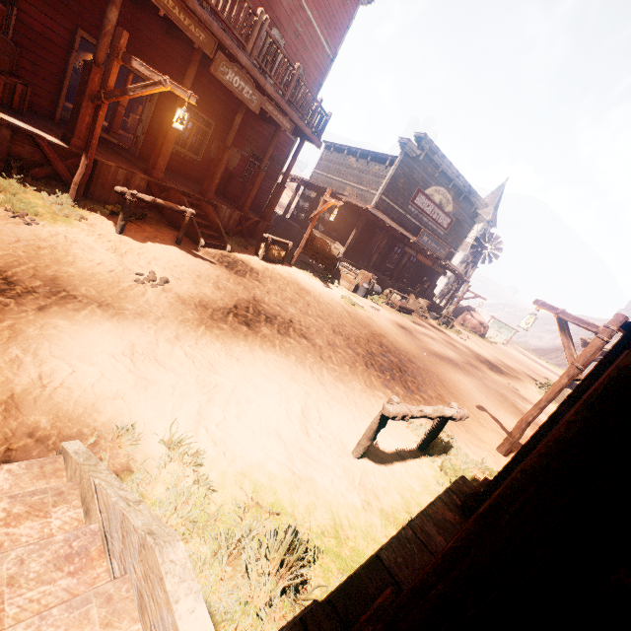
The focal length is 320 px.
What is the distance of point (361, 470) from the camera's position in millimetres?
3736

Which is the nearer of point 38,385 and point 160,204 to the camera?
point 38,385

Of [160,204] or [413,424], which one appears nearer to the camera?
[413,424]

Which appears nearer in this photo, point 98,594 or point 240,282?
point 98,594

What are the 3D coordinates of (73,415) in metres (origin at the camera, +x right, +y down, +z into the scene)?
(-1.93, 0.80, 2.52)

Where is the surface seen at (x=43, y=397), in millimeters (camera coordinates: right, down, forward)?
(-2184, 662, 2537)

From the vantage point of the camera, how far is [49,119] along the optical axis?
8195 mm

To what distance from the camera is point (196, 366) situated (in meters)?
3.90

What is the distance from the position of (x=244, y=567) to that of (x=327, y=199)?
11.7 metres

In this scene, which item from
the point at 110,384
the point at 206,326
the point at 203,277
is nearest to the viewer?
the point at 110,384

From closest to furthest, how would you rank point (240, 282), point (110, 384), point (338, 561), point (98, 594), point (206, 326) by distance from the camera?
point (98, 594) < point (338, 561) < point (110, 384) < point (206, 326) < point (240, 282)

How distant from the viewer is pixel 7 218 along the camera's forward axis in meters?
4.75

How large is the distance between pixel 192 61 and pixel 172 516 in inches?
383

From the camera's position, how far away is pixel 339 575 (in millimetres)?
2447

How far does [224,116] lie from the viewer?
40.9ft

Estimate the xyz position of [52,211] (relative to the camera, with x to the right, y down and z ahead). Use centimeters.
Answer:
(-482, -191, 579)

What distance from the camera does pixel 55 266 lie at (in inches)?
168

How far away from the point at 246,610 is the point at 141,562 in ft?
3.41

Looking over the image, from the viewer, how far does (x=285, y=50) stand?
42.7 ft

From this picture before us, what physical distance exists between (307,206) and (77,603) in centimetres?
2434

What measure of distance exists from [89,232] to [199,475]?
17.4 feet

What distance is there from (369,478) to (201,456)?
1.97m

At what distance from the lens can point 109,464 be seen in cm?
232
